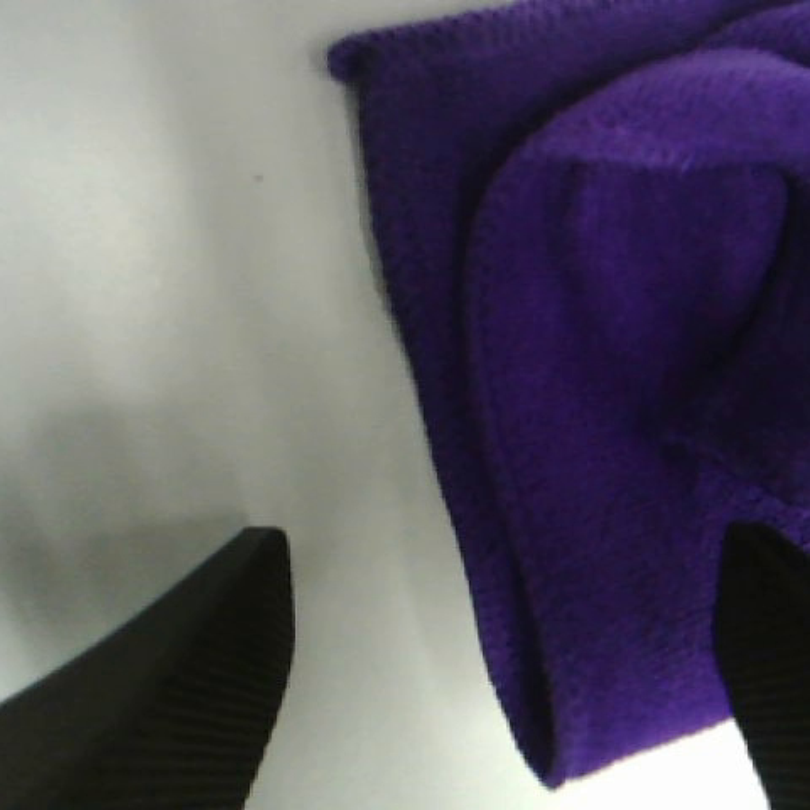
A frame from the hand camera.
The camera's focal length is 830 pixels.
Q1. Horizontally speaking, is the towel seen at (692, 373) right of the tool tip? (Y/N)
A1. Y

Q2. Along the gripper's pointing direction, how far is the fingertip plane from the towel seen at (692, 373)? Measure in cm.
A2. 2.6 centimeters

